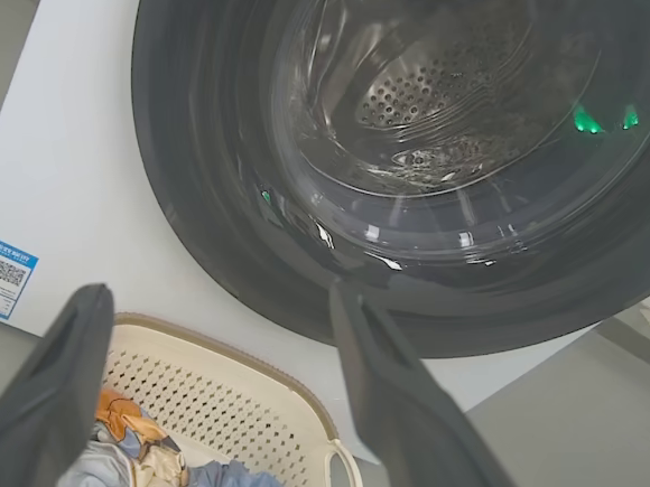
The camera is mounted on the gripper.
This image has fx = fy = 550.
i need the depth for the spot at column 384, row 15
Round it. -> 0.42 metres.
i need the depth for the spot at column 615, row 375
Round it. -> 1.61 metres.
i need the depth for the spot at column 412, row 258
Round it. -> 0.52 metres.
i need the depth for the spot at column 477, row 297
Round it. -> 0.52 metres.
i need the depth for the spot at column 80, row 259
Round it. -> 0.48 metres.
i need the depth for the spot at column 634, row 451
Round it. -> 1.37 metres.
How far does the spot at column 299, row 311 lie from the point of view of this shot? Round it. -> 0.51 metres.
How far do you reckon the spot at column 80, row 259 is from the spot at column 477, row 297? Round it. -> 0.36 metres.
